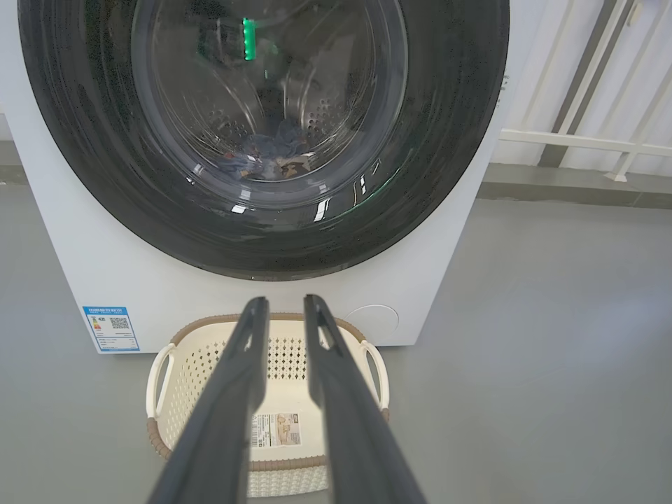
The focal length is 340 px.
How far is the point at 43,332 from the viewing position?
0.569 m

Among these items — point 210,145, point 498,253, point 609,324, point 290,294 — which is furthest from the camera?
point 498,253

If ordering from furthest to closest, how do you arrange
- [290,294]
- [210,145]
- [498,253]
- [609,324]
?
1. [498,253]
2. [609,324]
3. [290,294]
4. [210,145]

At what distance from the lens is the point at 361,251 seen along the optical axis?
0.450 metres

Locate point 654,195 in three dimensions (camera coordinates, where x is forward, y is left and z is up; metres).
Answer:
(1.462, -1.278, 0.228)

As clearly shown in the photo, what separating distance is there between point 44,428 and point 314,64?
2.051 feet

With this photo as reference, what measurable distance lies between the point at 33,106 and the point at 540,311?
0.992 m

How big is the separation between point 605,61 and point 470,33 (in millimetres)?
1344

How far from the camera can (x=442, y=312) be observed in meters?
0.787

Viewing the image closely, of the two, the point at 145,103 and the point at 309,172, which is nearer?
the point at 145,103

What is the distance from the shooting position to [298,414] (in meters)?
0.534

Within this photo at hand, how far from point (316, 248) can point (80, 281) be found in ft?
1.113

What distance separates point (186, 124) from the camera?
0.392 meters

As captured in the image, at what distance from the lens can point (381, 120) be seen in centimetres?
40.9

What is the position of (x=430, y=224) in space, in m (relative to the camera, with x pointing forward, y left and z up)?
(0.502, -0.132, 0.039)

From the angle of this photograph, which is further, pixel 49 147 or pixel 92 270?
pixel 92 270

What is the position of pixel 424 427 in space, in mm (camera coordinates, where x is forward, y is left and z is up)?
(553, -136, -274)

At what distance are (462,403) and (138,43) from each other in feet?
2.246

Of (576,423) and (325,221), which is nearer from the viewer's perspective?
(325,221)

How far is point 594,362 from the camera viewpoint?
2.386 feet

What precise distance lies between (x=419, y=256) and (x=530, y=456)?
34.2 centimetres

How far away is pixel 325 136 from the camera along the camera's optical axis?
435mm

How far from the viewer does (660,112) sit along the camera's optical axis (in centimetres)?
138.3
